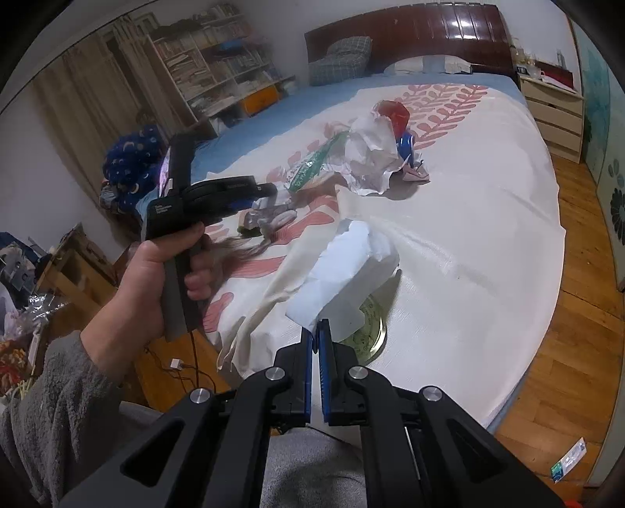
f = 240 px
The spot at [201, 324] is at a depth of 23 centimeters.
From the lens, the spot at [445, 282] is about 17 centimeters away.
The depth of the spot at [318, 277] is 14 centimeters.
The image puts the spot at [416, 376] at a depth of 13 centimeters.
